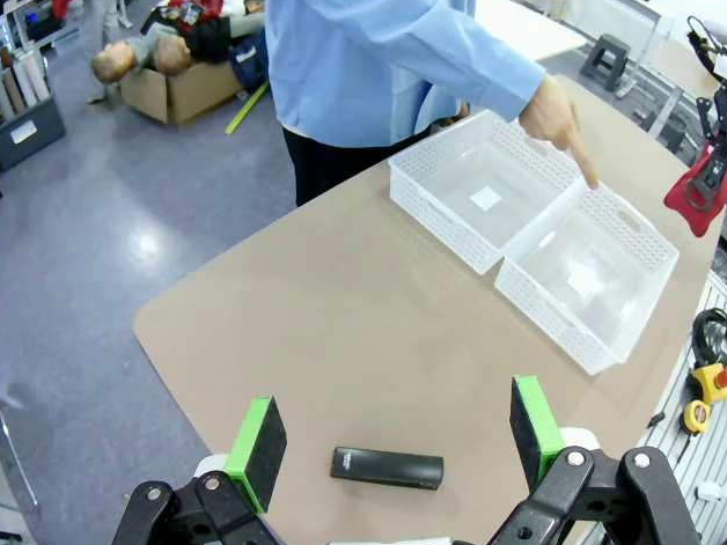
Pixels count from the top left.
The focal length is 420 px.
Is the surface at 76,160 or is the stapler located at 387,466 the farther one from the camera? the surface at 76,160
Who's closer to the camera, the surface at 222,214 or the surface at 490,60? the surface at 490,60
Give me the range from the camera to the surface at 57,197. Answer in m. 1.78m
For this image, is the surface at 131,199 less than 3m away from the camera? yes
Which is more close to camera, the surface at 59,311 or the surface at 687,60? the surface at 59,311
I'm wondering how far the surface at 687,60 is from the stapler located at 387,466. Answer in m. 3.00m
